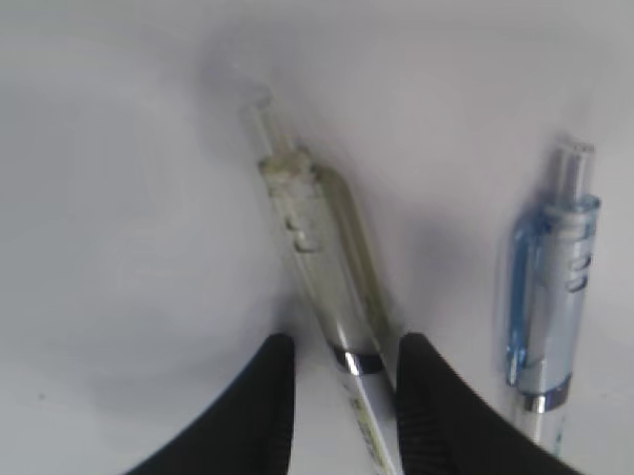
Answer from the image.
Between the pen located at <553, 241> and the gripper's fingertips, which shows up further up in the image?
The pen located at <553, 241>
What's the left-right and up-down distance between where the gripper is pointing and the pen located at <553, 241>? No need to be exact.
Right 4 cm and up 3 cm
